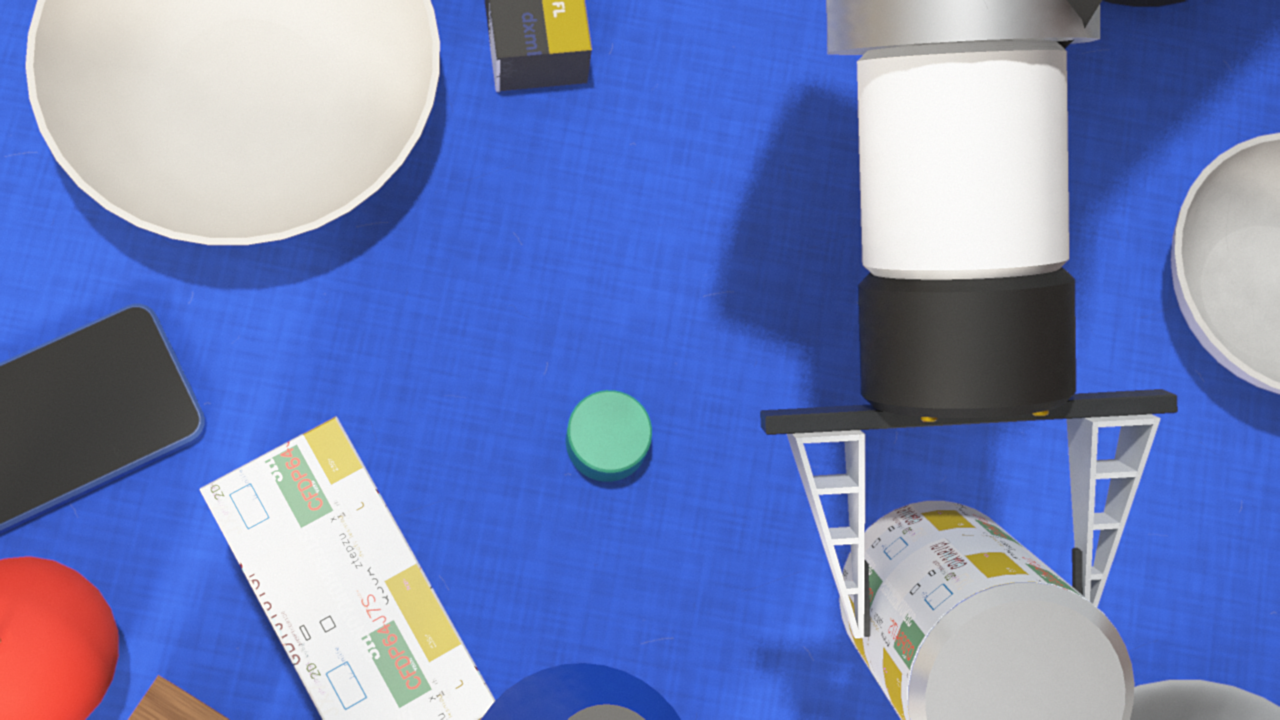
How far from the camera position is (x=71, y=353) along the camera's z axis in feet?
2.491

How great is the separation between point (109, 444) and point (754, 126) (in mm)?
327

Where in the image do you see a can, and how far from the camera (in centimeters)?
(982, 625), 49.5 centimeters

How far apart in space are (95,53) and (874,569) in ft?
1.437

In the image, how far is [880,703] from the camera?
0.757 meters

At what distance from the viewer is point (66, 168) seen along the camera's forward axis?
2.440 ft

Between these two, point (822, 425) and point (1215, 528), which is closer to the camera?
point (822, 425)

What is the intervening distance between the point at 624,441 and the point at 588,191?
0.414 feet

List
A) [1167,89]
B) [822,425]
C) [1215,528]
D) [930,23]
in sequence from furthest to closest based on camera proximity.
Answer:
[1167,89], [1215,528], [822,425], [930,23]

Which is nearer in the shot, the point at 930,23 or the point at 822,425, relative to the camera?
the point at 930,23

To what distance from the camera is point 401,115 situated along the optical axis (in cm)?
78.5

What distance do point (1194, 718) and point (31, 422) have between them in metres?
0.516

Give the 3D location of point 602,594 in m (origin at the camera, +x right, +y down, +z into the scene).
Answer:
(-0.016, 0.102, 0.759)

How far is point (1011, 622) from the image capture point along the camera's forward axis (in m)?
0.495

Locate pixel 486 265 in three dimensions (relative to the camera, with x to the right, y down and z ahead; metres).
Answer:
(-0.070, -0.043, 0.796)

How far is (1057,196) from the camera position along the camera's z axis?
0.521 m

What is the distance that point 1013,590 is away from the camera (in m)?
0.497

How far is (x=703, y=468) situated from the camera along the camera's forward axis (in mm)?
779
